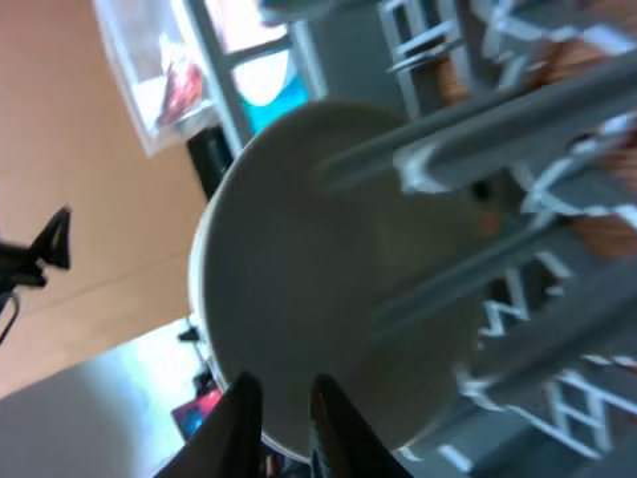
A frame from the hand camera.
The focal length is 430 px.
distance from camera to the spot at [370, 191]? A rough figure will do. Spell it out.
fifteen centimetres

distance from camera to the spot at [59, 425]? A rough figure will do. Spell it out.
two hundred fifty-seven centimetres

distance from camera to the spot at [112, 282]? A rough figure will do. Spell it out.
ninety-one centimetres

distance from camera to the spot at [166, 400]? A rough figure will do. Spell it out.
two hundred eighty-one centimetres

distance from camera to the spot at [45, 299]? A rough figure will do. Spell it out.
eighty-six centimetres

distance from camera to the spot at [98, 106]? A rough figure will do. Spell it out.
eighty-six centimetres

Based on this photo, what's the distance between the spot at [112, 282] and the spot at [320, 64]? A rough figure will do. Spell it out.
eighty-seven centimetres

